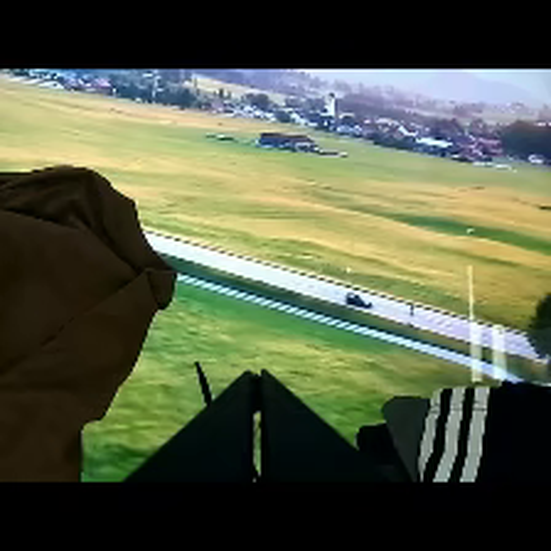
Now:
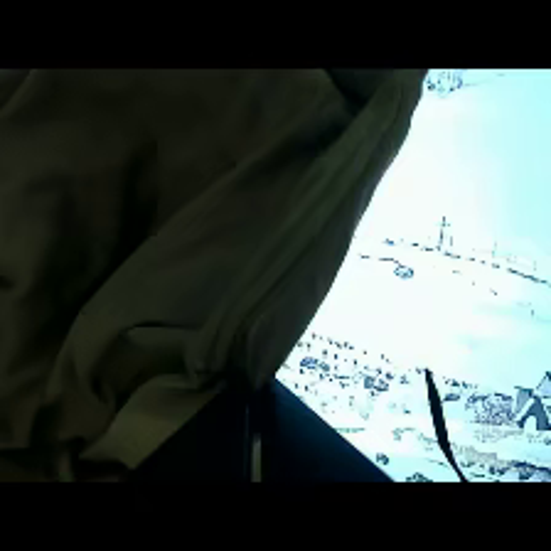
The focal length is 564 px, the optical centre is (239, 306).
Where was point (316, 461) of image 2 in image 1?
on the gripper
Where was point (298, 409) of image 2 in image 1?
on the gripper
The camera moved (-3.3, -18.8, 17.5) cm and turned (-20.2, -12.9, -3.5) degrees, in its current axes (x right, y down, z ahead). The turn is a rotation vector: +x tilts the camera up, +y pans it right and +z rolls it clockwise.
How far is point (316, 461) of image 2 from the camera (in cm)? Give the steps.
Match in image 1: it moves with the camera, so can't triangulate
Depth by eye ≈ 10.9 cm
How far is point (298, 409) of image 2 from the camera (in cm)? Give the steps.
Match in image 1: it moves with the camera, so can't triangulate
Depth by eye ≈ 13.4 cm
